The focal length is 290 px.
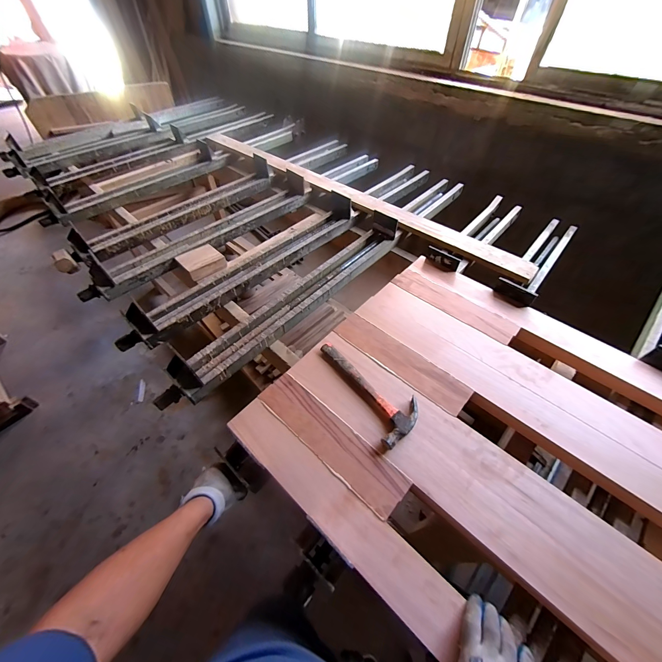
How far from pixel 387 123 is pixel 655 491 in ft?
6.083

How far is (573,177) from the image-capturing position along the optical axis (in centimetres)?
123.3

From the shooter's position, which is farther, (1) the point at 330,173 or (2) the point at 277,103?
(2) the point at 277,103

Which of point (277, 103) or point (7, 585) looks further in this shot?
point (277, 103)

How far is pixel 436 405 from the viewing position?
679 millimetres

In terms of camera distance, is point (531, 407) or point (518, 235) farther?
point (518, 235)

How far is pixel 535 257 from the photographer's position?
1049 millimetres

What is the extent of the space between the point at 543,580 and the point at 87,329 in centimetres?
259.0

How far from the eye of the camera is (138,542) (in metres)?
0.419

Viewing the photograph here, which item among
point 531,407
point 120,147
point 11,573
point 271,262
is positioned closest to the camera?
point 531,407

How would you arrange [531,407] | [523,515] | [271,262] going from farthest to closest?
[271,262] → [531,407] → [523,515]

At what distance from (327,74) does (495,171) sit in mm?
1188

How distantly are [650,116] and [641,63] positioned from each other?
0.187m

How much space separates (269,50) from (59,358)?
8.157 ft

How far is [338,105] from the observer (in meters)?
1.777

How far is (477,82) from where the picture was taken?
134.4 centimetres

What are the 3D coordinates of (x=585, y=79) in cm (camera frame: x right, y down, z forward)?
(100.7, -99.7, 115.7)

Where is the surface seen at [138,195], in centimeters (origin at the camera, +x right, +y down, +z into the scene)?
(-97.6, -68.5, 148.2)

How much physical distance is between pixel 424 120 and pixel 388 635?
221.5cm

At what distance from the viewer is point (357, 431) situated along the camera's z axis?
0.643 meters

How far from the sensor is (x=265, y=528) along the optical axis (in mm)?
1251

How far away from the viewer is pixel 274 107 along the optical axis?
2034 mm

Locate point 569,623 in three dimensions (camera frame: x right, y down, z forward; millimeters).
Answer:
(383, 471, 470)
